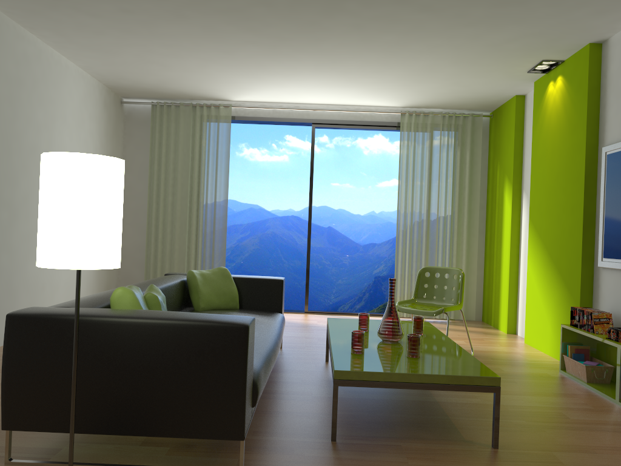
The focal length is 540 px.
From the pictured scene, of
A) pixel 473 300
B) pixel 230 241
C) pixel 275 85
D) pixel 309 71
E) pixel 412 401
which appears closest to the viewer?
pixel 412 401

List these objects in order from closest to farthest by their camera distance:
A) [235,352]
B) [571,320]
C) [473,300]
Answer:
1. [235,352]
2. [571,320]
3. [473,300]

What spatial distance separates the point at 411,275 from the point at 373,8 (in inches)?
145

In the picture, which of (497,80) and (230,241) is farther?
(230,241)

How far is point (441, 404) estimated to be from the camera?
10.7 ft

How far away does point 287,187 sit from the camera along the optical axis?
13011 millimetres

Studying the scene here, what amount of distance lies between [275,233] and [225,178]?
630 centimetres

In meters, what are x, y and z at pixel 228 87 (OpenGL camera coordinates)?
(-0.92, 1.65, -6.07)

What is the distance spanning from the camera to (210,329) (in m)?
2.20

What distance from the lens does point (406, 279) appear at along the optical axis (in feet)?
22.0

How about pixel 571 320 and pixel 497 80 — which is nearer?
pixel 571 320

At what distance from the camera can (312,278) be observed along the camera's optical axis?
1304cm

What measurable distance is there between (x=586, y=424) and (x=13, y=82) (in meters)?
4.78

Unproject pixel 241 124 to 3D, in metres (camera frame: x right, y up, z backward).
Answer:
(-1.66, 2.58, -12.83)

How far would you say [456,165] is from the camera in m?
6.72

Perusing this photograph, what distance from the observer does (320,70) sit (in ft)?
17.5

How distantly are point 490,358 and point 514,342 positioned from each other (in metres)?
0.94

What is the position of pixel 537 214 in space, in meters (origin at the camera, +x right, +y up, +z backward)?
(2.21, 0.18, -5.22)

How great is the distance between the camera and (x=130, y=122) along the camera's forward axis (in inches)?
271

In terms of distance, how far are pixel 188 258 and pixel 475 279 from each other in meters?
3.58

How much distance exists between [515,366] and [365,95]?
339cm

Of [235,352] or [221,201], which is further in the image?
[221,201]

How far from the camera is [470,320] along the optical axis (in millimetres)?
6816
